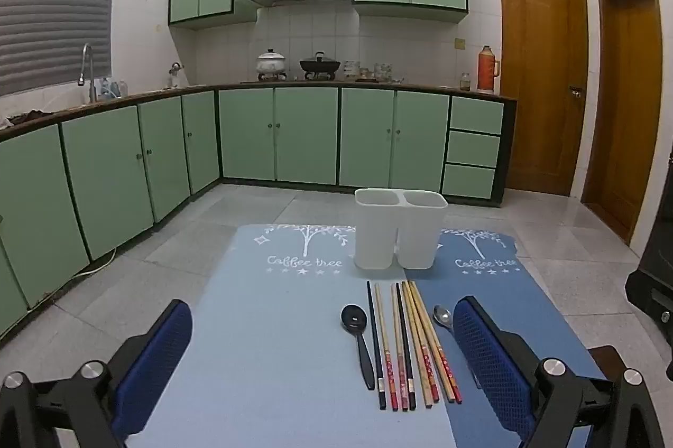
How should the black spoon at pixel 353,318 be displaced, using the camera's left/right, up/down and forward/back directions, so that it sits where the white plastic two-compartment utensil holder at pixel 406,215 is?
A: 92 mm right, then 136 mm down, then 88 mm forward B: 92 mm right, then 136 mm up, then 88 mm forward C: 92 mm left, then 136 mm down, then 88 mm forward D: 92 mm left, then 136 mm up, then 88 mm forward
B
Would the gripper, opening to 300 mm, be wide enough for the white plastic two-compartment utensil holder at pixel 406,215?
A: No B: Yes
B
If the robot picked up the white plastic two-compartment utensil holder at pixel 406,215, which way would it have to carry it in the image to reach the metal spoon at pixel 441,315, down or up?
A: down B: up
A
